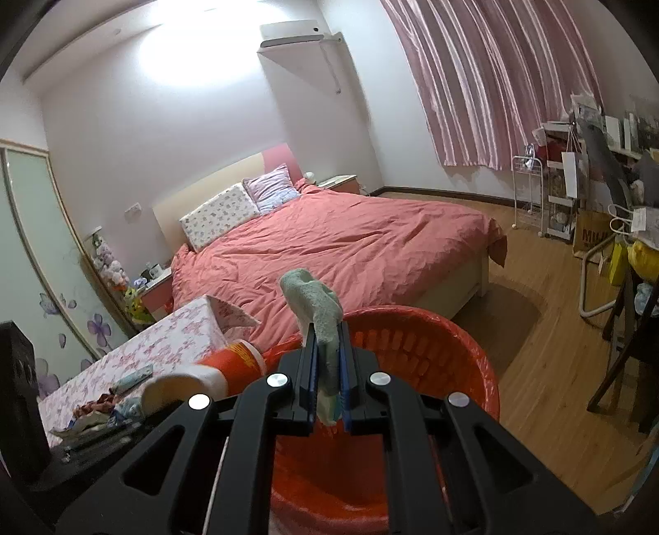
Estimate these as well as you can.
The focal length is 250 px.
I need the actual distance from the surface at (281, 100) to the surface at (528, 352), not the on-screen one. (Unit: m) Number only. 2.87
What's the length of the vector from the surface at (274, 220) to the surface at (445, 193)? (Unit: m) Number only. 1.78
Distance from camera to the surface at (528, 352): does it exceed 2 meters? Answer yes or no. No.
